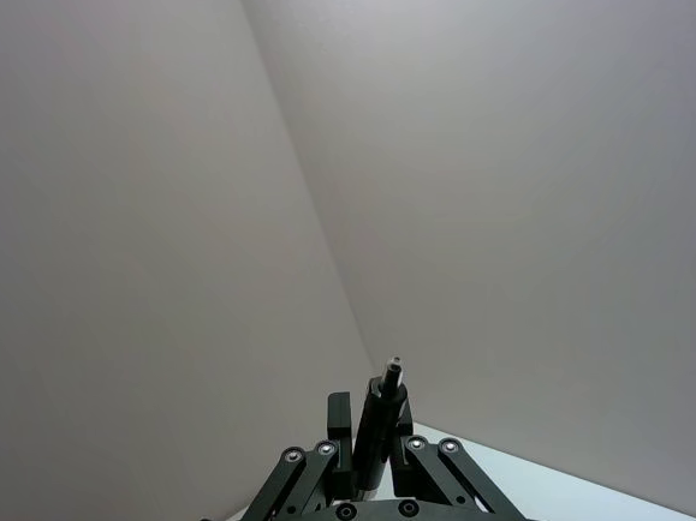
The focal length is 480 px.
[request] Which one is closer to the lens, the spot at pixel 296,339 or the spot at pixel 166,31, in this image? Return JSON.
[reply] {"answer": "spot at pixel 166,31"}
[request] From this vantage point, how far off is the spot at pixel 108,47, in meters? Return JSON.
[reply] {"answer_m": 0.650}
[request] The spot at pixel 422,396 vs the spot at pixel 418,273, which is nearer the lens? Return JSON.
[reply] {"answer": "spot at pixel 418,273"}
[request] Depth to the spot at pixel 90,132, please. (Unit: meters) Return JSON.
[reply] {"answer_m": 0.637}
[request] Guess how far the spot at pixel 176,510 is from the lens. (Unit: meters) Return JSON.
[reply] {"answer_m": 0.696}
